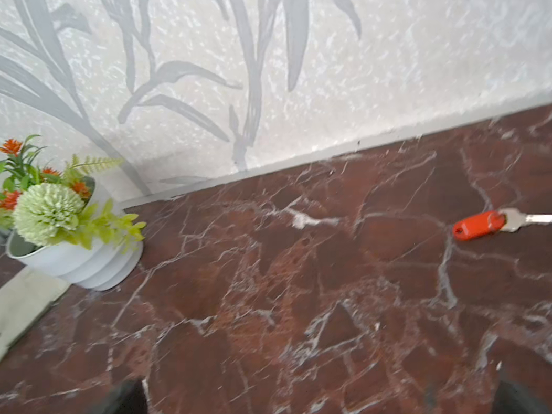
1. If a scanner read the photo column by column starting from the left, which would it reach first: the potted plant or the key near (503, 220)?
the potted plant
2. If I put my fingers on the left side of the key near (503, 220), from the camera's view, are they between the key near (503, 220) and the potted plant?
yes
